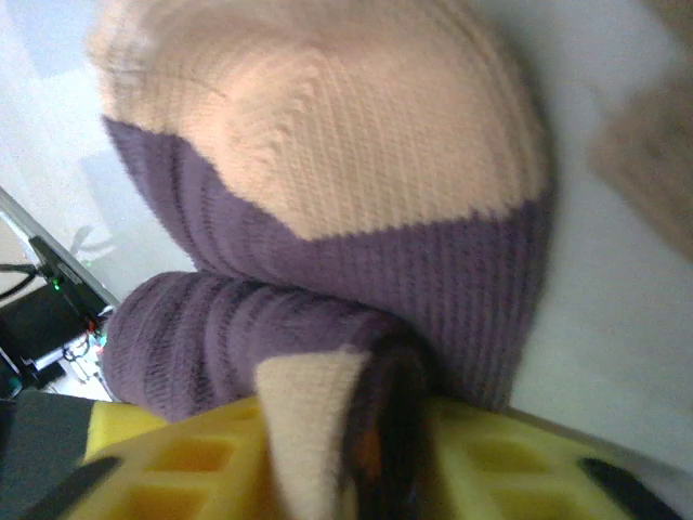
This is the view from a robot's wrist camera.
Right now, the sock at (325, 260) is 43 millimeters from the gripper tips.
